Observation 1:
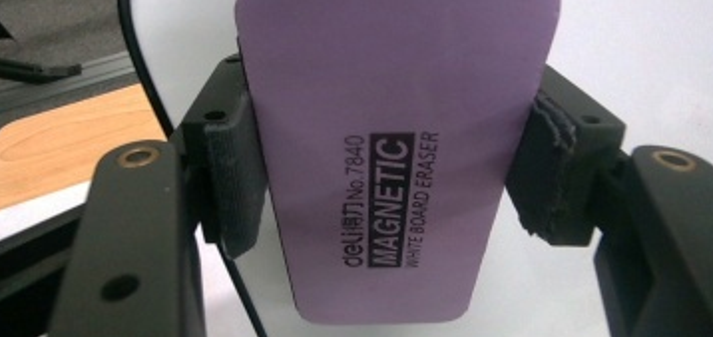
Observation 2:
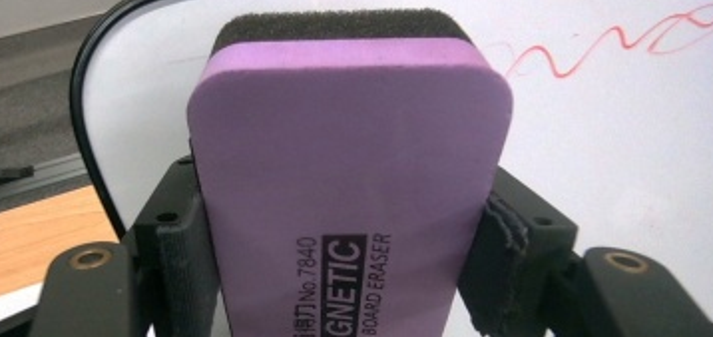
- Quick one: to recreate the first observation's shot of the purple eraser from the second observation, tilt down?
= yes
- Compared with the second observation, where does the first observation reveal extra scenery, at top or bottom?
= bottom
